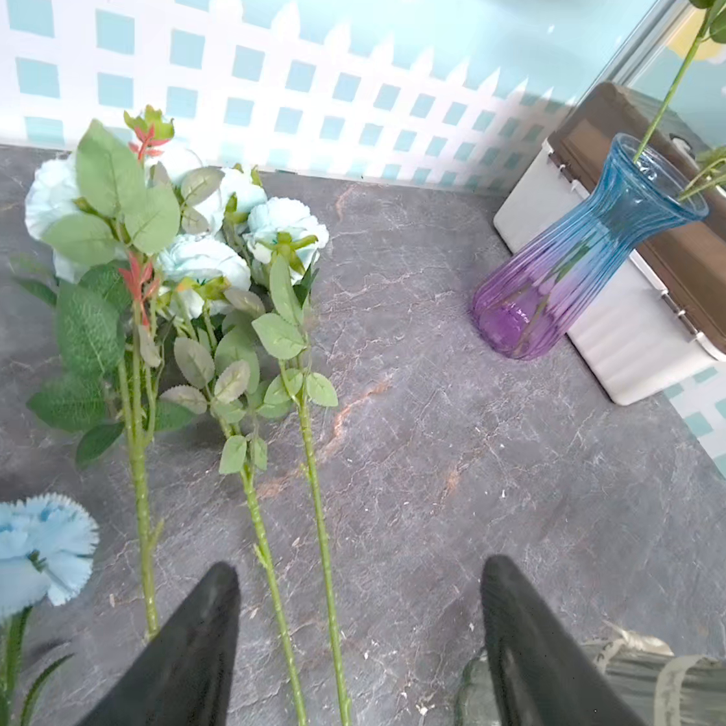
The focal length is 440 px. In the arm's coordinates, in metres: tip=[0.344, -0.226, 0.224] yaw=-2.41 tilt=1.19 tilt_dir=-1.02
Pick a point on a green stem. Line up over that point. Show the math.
Green stem: pixel (302, 401)
Going straight down, the gripper lands at: (210, 665)
Error right in the picture ~ 0.030 m
Error up in the picture ~ 0.149 m
Picture right, in the arm's axes = (cos(yaw), sin(yaw)) = (cos(-2.41), sin(-2.41)) = (-0.744, -0.668)
Picture up, in the arm's axes = (-sin(yaw), cos(yaw)) = (0.668, -0.744)
Move = error right * picture right + error up * picture up = 0.030 * (-0.744, -0.668) + 0.149 * (0.668, -0.744) = (0.077, -0.131) m
Target = tip + move = (0.344, -0.226) + (0.077, -0.131) = (0.421, -0.357) m
Distance to move = sqrt(0.077**2 + (-0.131)**2) = 0.152 m
Lined up already (within 0.02 m)? 0.152 >= 0.02, so no
